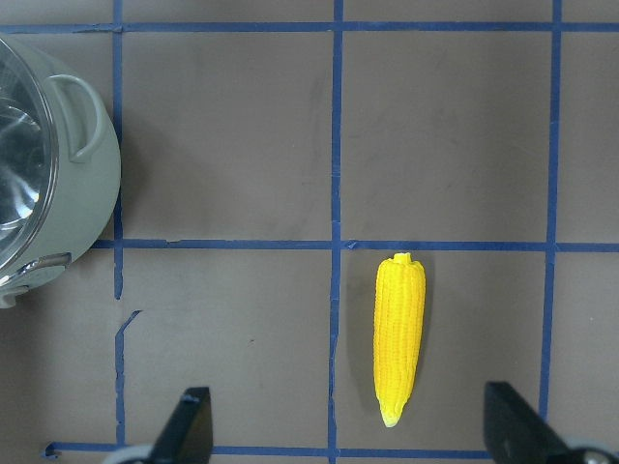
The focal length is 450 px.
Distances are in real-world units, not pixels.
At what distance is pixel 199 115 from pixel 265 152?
8.3 centimetres

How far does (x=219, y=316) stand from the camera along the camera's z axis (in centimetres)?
50.7

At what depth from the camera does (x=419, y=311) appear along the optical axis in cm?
46.5

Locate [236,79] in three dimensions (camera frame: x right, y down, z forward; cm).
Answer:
(-8.1, -16.9, 49.1)

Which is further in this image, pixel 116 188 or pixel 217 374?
pixel 217 374

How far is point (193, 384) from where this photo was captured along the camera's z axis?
0.512 meters

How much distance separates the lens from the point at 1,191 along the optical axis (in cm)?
45.7

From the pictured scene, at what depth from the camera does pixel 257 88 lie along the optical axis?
1.612 feet

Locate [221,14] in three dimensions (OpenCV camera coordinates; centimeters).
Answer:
(-9.8, -23.8, 48.8)

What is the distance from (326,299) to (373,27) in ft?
0.988

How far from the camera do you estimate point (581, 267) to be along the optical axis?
49.5cm

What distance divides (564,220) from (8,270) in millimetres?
548

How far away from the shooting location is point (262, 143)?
49.5cm

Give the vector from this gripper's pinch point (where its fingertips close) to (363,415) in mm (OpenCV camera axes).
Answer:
(47, 148, 349)

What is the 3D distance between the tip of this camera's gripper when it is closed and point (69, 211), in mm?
333

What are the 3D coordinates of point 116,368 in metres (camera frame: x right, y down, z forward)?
(-0.222, 0.155, 0.513)

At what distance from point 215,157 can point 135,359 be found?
0.247 metres

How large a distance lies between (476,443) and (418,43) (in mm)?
450

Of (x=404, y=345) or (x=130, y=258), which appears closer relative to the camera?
(x=404, y=345)

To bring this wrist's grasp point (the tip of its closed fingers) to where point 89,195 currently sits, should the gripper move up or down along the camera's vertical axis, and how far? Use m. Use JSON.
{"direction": "up", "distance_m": 0.093}

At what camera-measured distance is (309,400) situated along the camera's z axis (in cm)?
51.0

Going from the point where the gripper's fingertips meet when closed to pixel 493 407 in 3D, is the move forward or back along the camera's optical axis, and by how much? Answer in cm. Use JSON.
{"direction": "back", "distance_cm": 2.3}

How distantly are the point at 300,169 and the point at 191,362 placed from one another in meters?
0.251

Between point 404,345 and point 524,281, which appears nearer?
point 404,345

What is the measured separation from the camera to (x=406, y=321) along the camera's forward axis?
0.458 metres
